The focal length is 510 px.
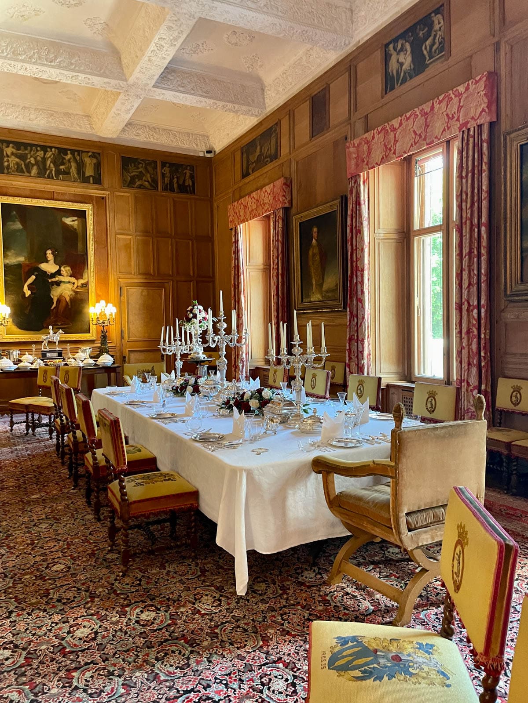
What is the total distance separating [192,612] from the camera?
258 cm

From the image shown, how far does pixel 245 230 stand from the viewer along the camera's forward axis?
9.76 meters

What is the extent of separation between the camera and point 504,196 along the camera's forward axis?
15.4 ft

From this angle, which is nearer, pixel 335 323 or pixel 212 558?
pixel 212 558

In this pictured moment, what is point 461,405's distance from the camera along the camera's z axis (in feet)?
16.3

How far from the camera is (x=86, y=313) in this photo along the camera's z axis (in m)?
9.89

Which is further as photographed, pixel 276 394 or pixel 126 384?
pixel 126 384

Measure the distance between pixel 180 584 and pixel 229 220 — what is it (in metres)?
8.00

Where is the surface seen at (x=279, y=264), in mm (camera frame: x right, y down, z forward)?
(249, -1386, 8164)

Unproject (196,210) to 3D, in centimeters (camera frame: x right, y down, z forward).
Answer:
(-142, -298, 1080)

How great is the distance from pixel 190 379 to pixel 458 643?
349cm

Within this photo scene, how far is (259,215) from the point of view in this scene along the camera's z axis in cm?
873

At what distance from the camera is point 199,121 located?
1006 centimetres

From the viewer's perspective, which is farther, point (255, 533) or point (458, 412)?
point (458, 412)

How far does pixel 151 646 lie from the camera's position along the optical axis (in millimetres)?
2316

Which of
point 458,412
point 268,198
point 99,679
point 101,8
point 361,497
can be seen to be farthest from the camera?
point 268,198

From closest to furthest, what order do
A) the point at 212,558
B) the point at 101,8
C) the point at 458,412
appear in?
the point at 212,558 → the point at 458,412 → the point at 101,8

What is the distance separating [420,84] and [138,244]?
6456 millimetres

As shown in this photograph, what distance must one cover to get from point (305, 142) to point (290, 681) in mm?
7018

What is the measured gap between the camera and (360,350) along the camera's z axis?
20.9 ft

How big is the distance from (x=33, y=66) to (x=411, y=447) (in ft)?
24.8

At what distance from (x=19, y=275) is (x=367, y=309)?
654 cm

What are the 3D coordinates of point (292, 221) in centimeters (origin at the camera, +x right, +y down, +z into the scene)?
(45, -202, 795)
